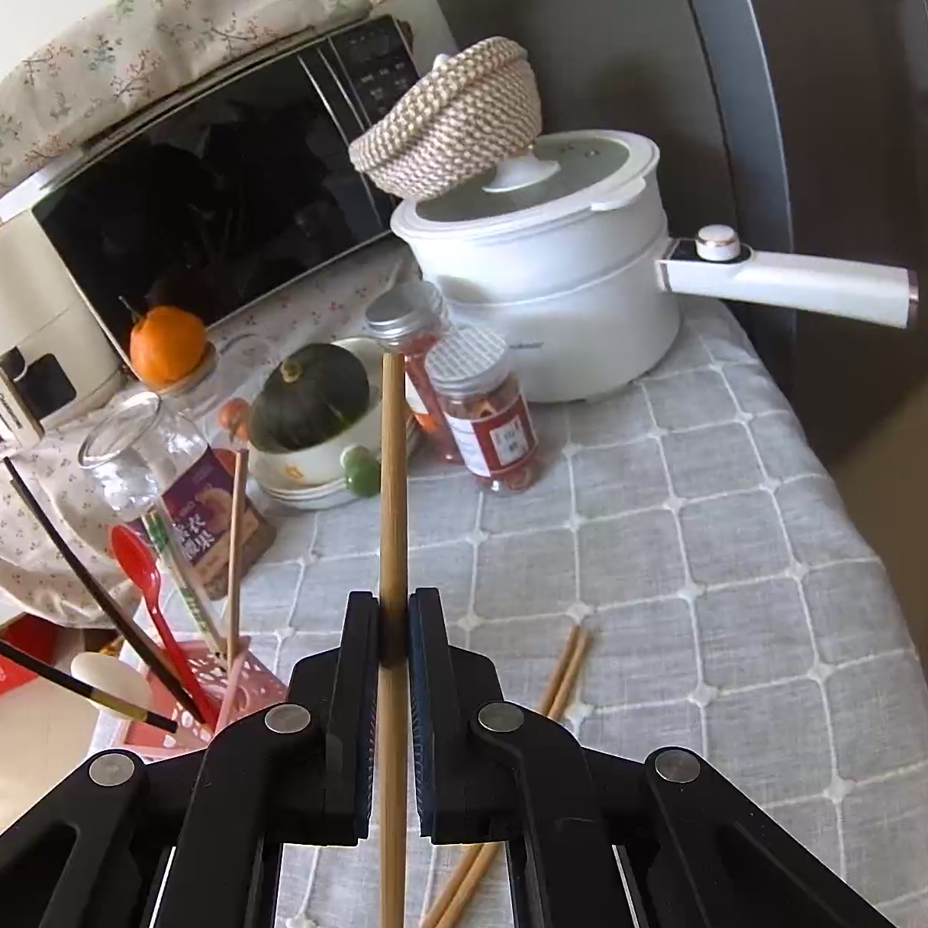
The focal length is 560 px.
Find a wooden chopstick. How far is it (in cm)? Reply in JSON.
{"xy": [465, 878], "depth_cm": 23.0}
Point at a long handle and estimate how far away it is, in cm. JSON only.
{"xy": [800, 282], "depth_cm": 31.3}
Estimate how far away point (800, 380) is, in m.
0.486
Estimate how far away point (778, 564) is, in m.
0.288
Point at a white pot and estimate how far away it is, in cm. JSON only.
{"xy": [571, 265], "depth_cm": 37.3}
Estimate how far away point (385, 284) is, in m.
0.697
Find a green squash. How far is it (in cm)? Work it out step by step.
Position in the image: (317, 392)
Edges: (249, 432), (363, 365)
Span in pixels = √((363 - 249)² + (432 - 365)²) = 132 px
Physical span ≈ 11.9 cm
Depth = focal length · physical span / span in pixels = 560 · 11.9 / 132 = 50.5 cm
